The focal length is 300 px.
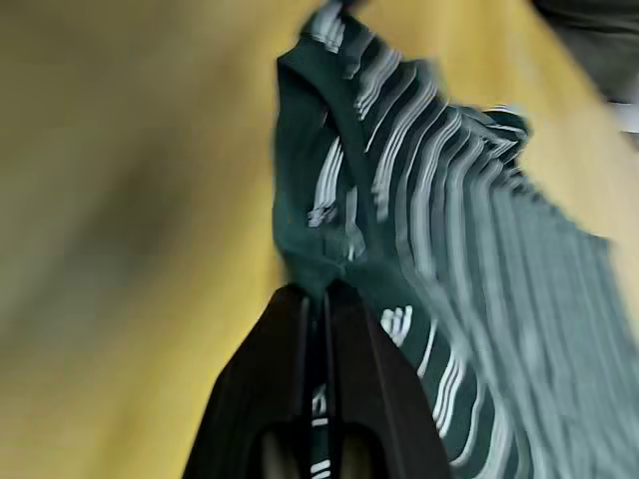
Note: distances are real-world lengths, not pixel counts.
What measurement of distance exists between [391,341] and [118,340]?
9.4cm

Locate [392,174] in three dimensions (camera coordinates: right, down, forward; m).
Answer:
(0.045, -0.053, 0.188)

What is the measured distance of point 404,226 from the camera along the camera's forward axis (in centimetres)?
18.4

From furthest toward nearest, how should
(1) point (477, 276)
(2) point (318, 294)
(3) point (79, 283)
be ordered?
1. (1) point (477, 276)
2. (3) point (79, 283)
3. (2) point (318, 294)

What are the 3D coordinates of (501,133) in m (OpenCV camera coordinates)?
(0.157, -0.109, 0.262)

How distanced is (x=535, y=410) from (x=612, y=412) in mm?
128

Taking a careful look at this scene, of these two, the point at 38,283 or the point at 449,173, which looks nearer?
the point at 38,283

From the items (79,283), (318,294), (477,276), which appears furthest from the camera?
(477,276)

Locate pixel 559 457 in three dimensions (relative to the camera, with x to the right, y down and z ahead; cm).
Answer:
(15.7, 13.0, 19.5)

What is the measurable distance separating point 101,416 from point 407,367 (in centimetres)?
9.9

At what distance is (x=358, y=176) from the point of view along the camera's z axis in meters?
0.170

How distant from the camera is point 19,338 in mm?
93

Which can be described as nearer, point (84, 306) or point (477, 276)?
point (84, 306)

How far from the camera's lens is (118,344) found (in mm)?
105

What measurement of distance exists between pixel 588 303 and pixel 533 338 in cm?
12.4

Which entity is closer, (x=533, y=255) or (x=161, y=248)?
(x=161, y=248)

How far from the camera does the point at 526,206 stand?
279 millimetres

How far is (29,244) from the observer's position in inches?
4.00

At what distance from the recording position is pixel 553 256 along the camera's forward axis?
0.280m

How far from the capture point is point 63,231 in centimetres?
10.8

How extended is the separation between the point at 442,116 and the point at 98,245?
0.233m

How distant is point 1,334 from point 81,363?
0.079ft

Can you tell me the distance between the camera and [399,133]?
19.8 cm
